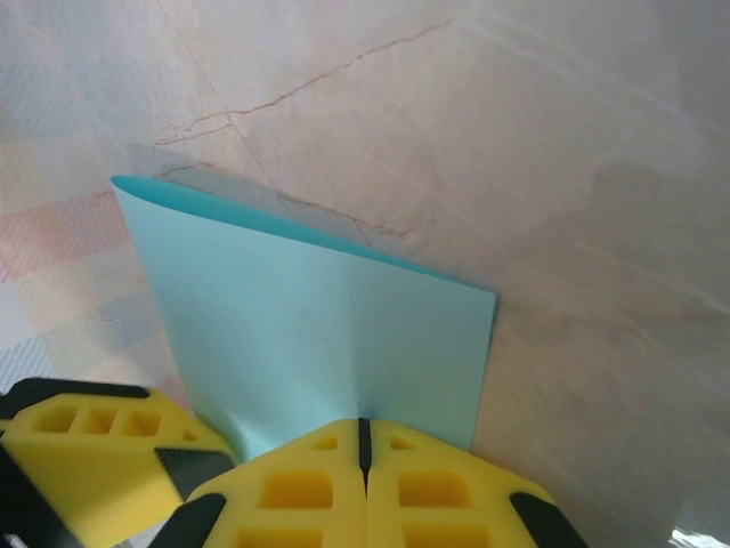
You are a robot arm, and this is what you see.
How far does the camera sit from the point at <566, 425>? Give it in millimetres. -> 63 millimetres
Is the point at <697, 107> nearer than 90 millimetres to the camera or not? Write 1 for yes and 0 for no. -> 1
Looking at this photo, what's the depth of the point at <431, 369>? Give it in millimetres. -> 75 millimetres
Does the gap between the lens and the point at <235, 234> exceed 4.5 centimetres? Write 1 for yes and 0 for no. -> 1
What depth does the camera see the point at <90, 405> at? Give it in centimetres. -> 13.4 centimetres
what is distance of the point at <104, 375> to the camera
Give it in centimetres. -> 21.2 centimetres
